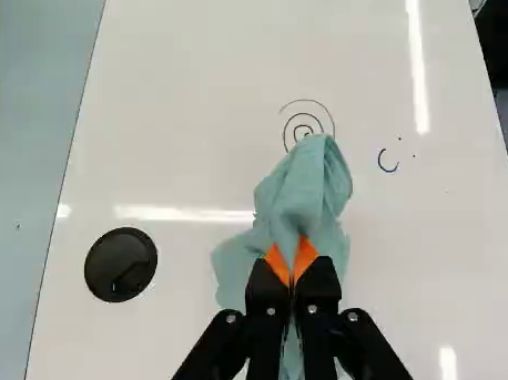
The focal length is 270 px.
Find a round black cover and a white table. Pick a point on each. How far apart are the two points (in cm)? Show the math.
Round black cover: pixel (121, 265), depth ~ 31.2 cm
White table: pixel (203, 60), depth ~ 39.3 cm
Offset in the image plane ~ 29.6 cm
Depth offset = 39.3 - 31.2 = 8.1 cm
Total distance = sqrt(offset in the image plane**2 + depth offset**2) = sqrt(29.6**2 + 8.1**2) = 30.7 cm
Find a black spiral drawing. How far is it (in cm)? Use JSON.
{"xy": [304, 115], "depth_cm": 37.2}
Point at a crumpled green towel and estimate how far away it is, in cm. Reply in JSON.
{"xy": [307, 187], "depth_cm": 19.7}
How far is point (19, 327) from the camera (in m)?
1.03
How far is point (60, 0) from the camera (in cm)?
144.1
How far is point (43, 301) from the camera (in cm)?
30.3
